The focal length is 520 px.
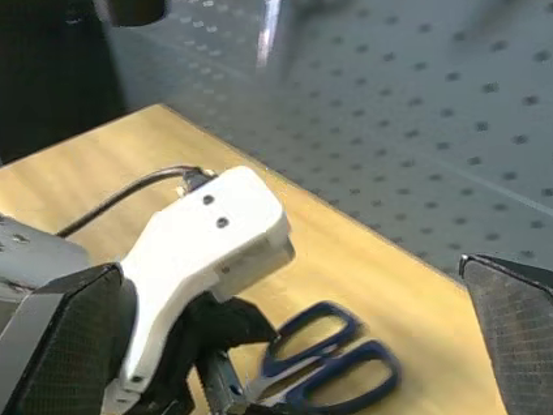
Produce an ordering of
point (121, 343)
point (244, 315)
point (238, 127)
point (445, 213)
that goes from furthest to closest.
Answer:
point (238, 127) > point (445, 213) > point (244, 315) > point (121, 343)

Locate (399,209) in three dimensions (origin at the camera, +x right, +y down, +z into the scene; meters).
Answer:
(0.092, 0.002, 0.394)

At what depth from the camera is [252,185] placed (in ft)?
0.712

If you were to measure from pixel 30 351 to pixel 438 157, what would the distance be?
0.312 meters

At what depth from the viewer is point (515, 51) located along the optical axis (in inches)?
10.75

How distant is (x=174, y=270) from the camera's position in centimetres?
20.3

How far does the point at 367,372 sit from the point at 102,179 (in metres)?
0.338

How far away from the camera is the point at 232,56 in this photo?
47.6cm

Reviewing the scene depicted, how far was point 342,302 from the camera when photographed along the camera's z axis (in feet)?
1.257

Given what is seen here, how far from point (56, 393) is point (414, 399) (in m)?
0.289

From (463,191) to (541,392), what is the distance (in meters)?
0.274

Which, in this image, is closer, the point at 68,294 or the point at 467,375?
the point at 68,294

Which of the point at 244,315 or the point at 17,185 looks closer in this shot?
the point at 244,315

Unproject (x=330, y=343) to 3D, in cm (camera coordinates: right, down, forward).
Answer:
(3.7, 9.4, 35.3)

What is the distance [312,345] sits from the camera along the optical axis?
1.168 ft

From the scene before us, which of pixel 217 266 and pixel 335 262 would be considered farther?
pixel 335 262

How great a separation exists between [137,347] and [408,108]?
23.8cm

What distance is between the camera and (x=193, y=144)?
0.569 metres

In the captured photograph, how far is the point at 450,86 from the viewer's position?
12.30 inches

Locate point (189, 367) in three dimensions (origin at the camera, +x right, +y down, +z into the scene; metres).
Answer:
(-0.038, 0.069, 0.217)

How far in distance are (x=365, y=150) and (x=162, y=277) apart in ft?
0.758

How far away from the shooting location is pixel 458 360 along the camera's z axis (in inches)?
13.29

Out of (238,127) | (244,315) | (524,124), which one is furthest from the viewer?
(238,127)
